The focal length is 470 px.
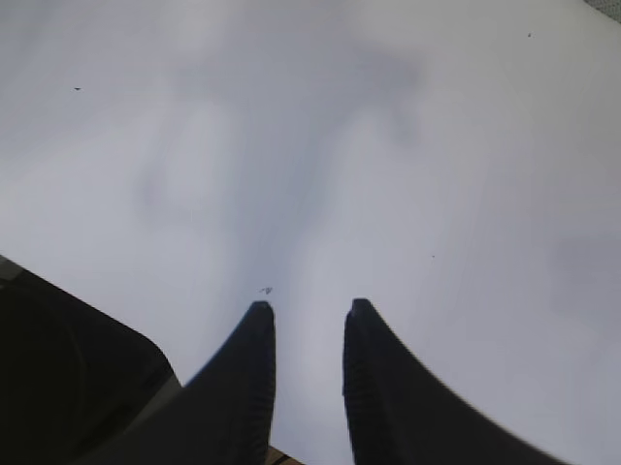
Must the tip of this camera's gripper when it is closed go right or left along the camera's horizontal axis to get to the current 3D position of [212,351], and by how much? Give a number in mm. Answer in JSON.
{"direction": "left", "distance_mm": 71}

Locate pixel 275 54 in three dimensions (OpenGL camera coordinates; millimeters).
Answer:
(-27, 113, -337)

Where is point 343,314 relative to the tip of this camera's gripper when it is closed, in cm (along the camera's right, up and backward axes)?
(2.3, -4.8, -22.6)

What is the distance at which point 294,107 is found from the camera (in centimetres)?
33.9

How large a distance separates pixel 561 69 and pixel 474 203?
113mm

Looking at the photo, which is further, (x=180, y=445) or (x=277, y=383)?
(x=277, y=383)

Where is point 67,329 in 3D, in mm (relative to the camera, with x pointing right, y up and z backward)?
(-243, -114, -475)

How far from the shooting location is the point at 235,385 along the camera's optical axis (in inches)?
3.17

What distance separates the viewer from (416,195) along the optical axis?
1.130 ft

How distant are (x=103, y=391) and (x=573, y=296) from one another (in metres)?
0.462

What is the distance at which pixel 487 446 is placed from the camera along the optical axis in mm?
62

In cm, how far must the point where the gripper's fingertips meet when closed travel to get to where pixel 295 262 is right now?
22.4

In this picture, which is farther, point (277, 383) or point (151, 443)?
point (277, 383)

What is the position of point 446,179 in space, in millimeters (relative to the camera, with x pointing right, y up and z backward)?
(97, 25, -344)

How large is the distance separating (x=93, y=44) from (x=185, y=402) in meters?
0.324

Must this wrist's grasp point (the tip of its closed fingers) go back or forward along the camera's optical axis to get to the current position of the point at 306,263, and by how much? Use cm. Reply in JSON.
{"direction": "forward", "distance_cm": 22.4}

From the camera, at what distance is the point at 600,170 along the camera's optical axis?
347 mm

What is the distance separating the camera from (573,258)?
34.9cm

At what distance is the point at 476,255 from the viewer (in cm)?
34.7

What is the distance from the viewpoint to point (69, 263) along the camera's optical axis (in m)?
0.340

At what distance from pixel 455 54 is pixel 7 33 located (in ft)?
1.026

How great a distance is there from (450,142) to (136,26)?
0.235 meters

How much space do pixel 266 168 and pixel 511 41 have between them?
0.644 ft

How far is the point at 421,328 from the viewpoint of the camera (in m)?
0.349
